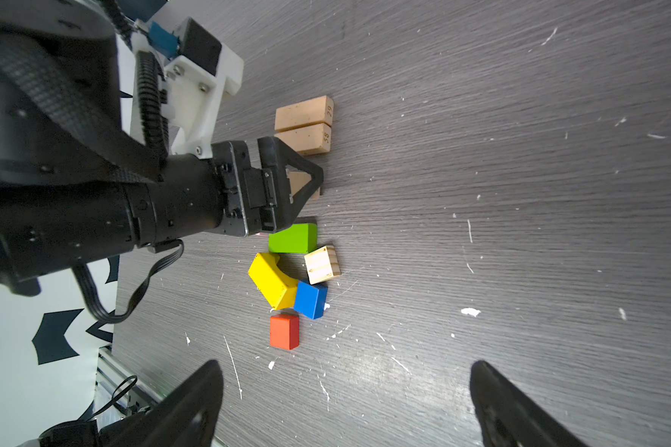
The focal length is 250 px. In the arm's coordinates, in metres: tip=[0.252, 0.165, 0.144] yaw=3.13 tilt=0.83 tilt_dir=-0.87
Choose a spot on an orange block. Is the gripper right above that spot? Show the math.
Orange block: pixel (284, 323)
Spot straight below the gripper: (442, 312)
Error right in the picture ≈ -0.158 m
Error up in the picture ≈ -0.024 m
Picture right, in the arm's axes = (cos(yaw), sin(yaw)) = (cos(3.13), sin(3.13)) = (-1.000, 0.012)
Picture up, in the arm's axes = (-sin(yaw), cos(yaw)) = (-0.012, -1.000)
Move = error right · picture right + error up · picture up = -0.158 · (-1.000, 0.012) + (-0.024) · (-0.012, -1.000) = (0.158, 0.022) m
New position = tip + move = (0.252, 0.165) + (0.158, 0.022) = (0.410, 0.187) m
Length of the move = √(0.158² + 0.022²) = 0.160 m
Lined up (within 0.02 m)? 0.160 ≥ 0.02, so no
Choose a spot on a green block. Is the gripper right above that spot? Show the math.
Green block: pixel (296, 240)
Spot straight below the gripper: (442, 312)
Error right in the picture ≈ -0.142 m
Error up in the picture ≈ 0.058 m
Picture right, in the arm's axes = (cos(yaw), sin(yaw)) = (cos(3.13), sin(3.13)) = (-1.000, 0.012)
Picture up, in the arm's axes = (-sin(yaw), cos(yaw)) = (-0.012, -1.000)
Move = error right · picture right + error up · picture up = -0.142 · (-1.000, 0.012) + 0.058 · (-0.012, -1.000) = (0.141, -0.060) m
New position = tip + move = (0.252, 0.165) + (0.141, -0.060) = (0.393, 0.105) m
Length of the move = √(0.141² + (-0.060)²) = 0.153 m
Lined up (within 0.02 m)? 0.153 ≥ 0.02, so no
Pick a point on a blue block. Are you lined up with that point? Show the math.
Blue block: pixel (311, 293)
Spot straight below the gripper: (442, 312)
Error right in the picture ≈ -0.121 m
Error up in the picture ≈ 0.008 m
Picture right, in the arm's axes = (cos(yaw), sin(yaw)) = (cos(3.13), sin(3.13)) = (-1.000, 0.012)
Picture up, in the arm's axes = (-sin(yaw), cos(yaw)) = (-0.012, -1.000)
Move = error right · picture right + error up · picture up = -0.121 · (-1.000, 0.012) + 0.008 · (-0.012, -1.000) = (0.121, -0.009) m
New position = tip + move = (0.252, 0.165) + (0.121, -0.009) = (0.373, 0.156) m
Length of the move = √(0.121² + (-0.009)²) = 0.121 m
Lined up (within 0.02 m)? 0.121 ≥ 0.02, so no
